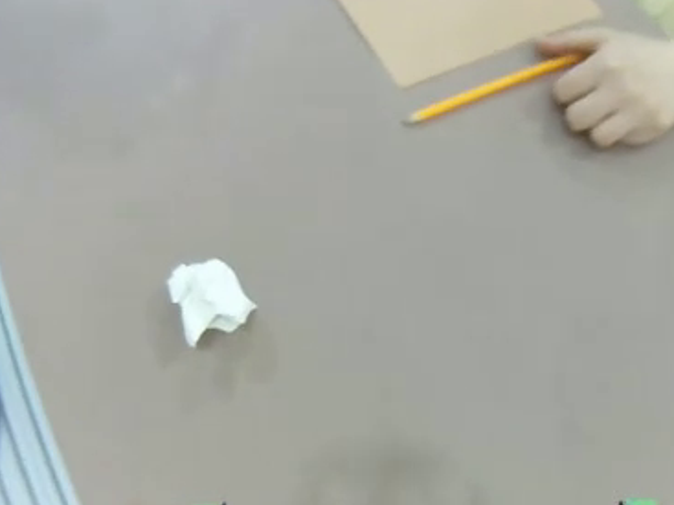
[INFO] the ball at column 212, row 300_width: 4.3cm
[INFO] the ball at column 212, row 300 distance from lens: 40.7cm
